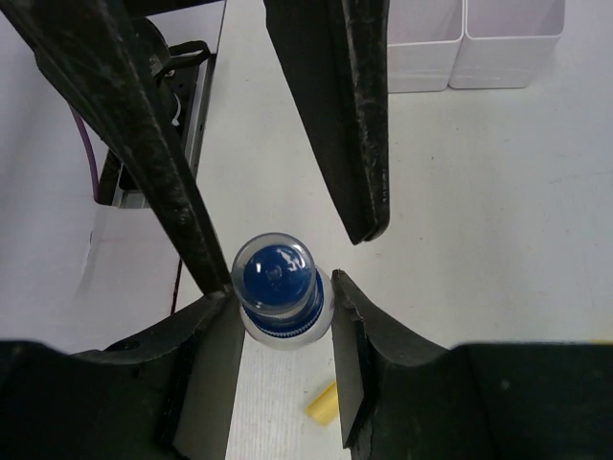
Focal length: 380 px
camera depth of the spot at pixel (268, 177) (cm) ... 42.1
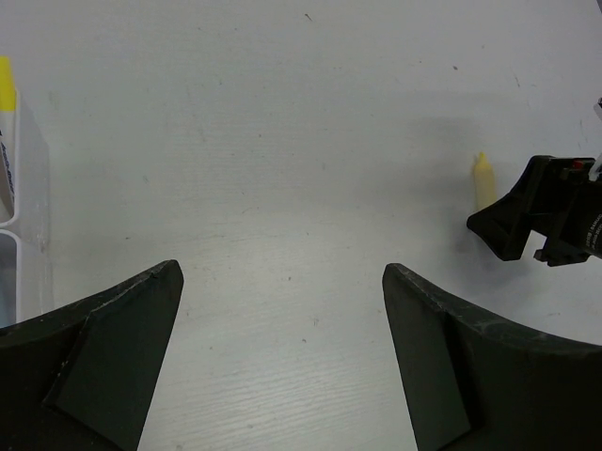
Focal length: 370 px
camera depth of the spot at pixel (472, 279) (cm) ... 40.2
